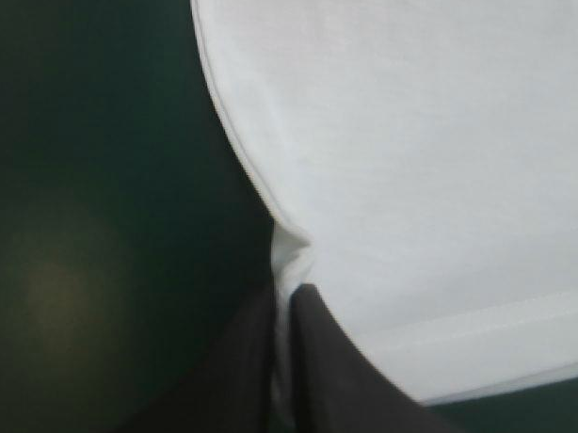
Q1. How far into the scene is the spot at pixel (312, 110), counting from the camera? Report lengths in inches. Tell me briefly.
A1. Relative to the camera, the spot at pixel (312, 110) sits at a depth of 7.5 inches.

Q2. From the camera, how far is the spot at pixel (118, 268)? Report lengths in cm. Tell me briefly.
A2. The distance from the camera to the spot at pixel (118, 268) is 17.6 centimeters.

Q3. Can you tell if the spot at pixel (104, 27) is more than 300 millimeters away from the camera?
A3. no

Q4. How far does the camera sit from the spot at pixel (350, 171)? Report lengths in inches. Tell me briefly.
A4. In this image, the depth of the spot at pixel (350, 171) is roughly 7.4 inches.

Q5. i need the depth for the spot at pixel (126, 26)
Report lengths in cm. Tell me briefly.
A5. The camera is separated from the spot at pixel (126, 26) by 18.1 centimeters.

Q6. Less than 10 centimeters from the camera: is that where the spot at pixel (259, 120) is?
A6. no

